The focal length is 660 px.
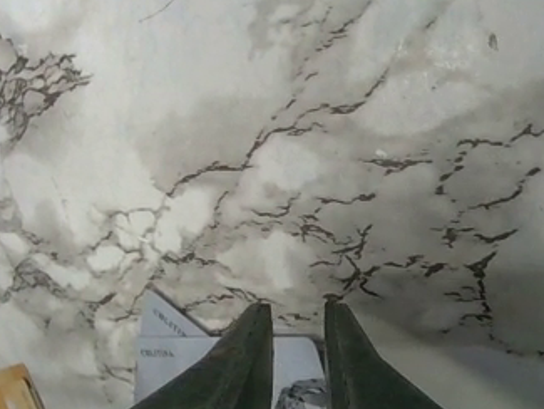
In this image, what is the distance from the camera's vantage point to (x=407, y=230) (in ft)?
0.464

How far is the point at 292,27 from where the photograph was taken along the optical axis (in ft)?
0.491

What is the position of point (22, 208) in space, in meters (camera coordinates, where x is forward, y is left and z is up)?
(0.263, 0.096, -0.002)

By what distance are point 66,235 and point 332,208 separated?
4.99 inches

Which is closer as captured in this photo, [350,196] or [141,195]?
[350,196]

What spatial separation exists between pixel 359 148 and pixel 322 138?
10mm

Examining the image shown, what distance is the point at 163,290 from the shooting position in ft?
0.694

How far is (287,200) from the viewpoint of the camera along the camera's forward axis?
164 millimetres

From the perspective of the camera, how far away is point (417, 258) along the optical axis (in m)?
0.141

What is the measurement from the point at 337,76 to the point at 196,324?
94mm

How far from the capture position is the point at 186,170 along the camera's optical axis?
188 millimetres

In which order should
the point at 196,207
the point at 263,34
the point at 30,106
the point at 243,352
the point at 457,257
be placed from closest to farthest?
the point at 243,352
the point at 457,257
the point at 263,34
the point at 196,207
the point at 30,106

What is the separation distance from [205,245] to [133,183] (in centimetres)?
3.4

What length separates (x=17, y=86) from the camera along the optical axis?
0.791ft

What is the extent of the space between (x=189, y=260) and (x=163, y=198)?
20 millimetres

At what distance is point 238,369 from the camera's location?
100 mm

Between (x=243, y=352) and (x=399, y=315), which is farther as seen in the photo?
(x=399, y=315)

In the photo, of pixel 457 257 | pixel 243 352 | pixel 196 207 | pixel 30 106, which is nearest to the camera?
pixel 243 352

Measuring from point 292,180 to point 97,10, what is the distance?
0.083 metres

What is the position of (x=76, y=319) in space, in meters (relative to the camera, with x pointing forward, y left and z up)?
(0.257, 0.075, -0.044)

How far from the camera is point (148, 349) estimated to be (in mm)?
221

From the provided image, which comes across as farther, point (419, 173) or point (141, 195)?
point (141, 195)

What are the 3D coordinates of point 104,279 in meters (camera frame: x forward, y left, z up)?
(0.234, 0.058, -0.026)
